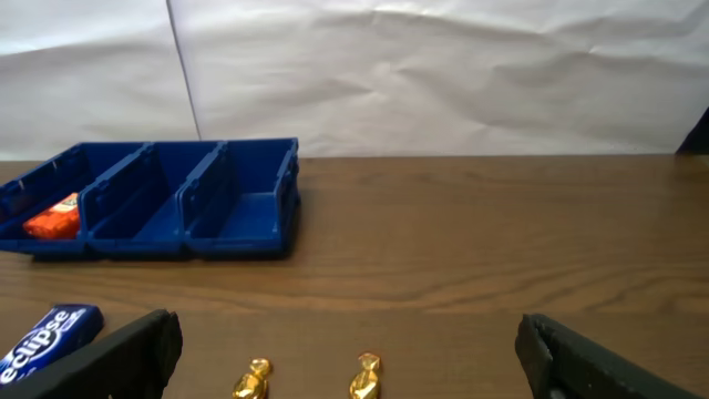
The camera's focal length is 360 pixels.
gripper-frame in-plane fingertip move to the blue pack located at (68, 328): 8.9 inches to the left, then 5.8 inches down
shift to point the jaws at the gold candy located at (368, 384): 0.4 inches to the right, then 6.4 inches down
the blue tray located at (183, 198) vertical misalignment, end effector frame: 3.7 inches down
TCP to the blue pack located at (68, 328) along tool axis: 4.9 inches
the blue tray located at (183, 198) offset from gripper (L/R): 6.8 inches to the left
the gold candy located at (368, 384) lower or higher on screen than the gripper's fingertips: lower
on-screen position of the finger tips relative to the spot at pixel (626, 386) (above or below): above
